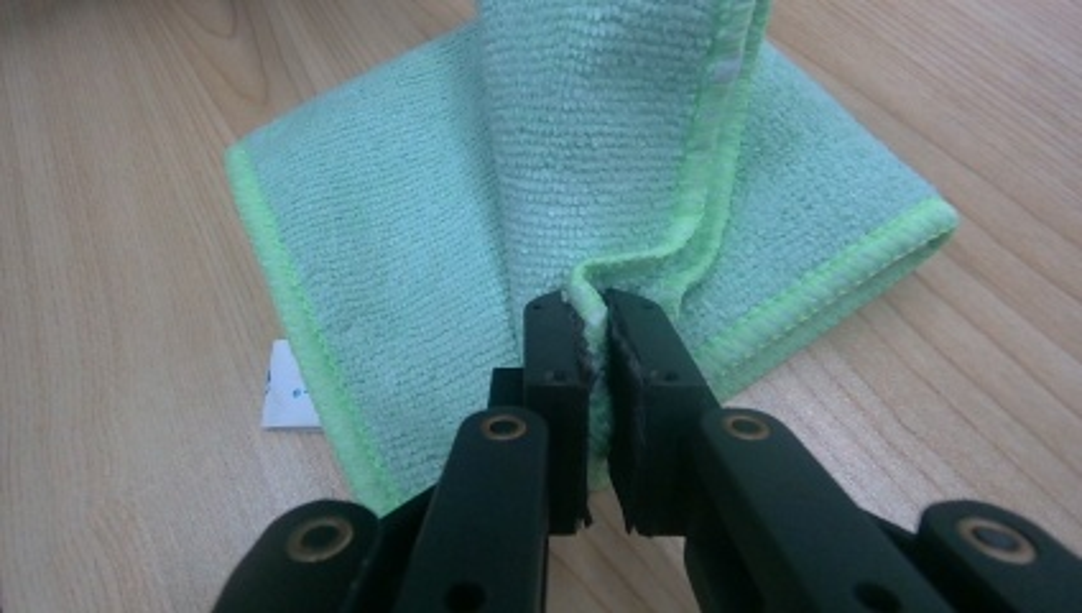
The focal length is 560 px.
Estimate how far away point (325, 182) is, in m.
0.140
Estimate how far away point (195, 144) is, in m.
0.171
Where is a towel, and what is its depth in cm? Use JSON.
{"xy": [590, 146], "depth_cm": 9.5}
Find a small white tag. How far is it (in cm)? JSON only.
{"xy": [287, 402], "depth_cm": 12.5}
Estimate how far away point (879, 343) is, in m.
0.113
